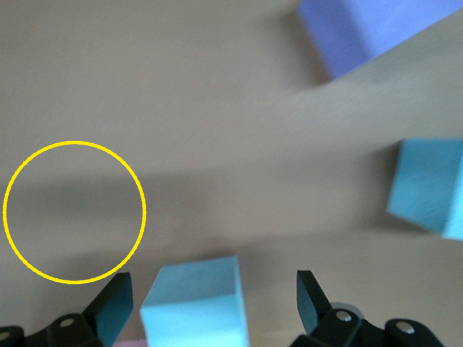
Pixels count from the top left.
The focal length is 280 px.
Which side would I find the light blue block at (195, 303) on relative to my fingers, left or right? My answer: left.
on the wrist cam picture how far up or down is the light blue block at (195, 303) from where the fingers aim Move 0.5 inches down.
